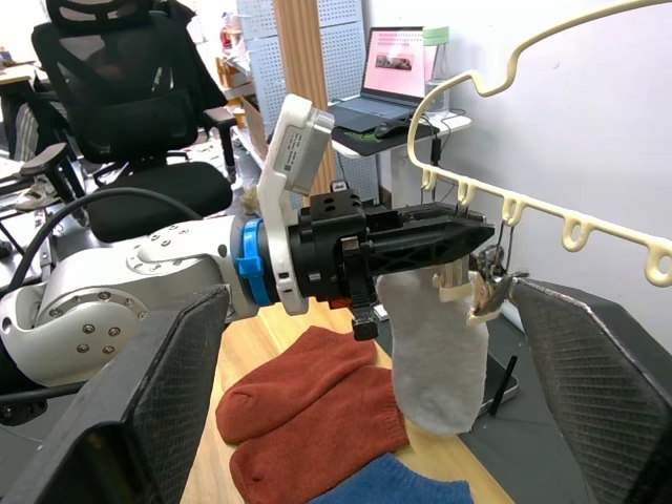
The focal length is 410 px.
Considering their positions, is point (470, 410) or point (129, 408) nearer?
point (129, 408)

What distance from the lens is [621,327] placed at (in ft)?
0.232

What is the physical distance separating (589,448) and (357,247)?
0.150 metres

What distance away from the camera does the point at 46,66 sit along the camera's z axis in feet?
4.509

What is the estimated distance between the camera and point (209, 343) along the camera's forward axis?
9.2cm

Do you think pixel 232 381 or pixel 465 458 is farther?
pixel 232 381

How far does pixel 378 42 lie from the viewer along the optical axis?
55.36 inches

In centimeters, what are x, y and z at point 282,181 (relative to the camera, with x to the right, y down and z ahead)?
(-2.8, -3.6, 21.3)

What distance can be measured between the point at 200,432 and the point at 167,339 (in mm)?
24

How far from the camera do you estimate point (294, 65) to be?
0.525 metres

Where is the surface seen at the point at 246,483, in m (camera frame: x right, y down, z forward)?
(-0.076, 0.197, 0.345)

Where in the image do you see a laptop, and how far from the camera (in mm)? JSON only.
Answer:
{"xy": [399, 62], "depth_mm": 1347}

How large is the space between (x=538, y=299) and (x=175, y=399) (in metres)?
0.079

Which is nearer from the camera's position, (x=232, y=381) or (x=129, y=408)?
(x=129, y=408)

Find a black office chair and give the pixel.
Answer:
(116, 83)

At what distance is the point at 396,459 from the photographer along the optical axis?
0.358m

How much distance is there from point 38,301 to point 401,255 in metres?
0.198

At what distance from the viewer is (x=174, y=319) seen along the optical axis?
0.254ft

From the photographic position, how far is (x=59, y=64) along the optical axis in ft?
4.537
